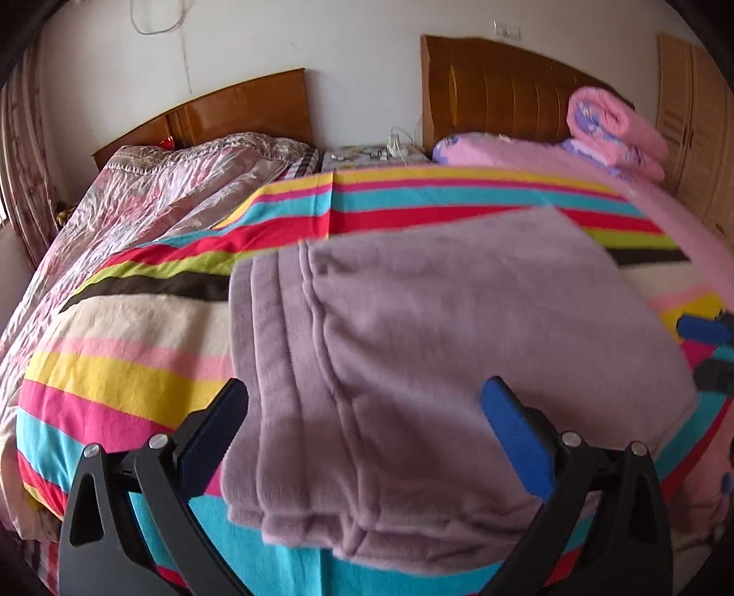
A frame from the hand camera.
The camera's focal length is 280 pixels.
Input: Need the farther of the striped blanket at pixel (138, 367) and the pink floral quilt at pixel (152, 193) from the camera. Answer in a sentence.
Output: Of the striped blanket at pixel (138, 367) and the pink floral quilt at pixel (152, 193), the one sitting further away is the pink floral quilt.
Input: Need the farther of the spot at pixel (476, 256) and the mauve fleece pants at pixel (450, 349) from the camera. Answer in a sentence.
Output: Of the spot at pixel (476, 256) and the mauve fleece pants at pixel (450, 349), the one sitting further away is the spot at pixel (476, 256).
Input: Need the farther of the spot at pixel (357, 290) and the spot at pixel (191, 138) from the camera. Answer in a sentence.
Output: Of the spot at pixel (357, 290) and the spot at pixel (191, 138), the one sitting further away is the spot at pixel (191, 138).
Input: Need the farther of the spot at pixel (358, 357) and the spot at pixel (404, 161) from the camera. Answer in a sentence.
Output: Of the spot at pixel (358, 357) and the spot at pixel (404, 161), the one sitting further away is the spot at pixel (404, 161).
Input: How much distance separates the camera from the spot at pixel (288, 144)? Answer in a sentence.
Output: Looking through the camera, the spot at pixel (288, 144) is about 123 centimeters away.
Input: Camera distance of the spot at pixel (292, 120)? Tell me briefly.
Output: The depth of the spot at pixel (292, 120) is 125 centimeters.
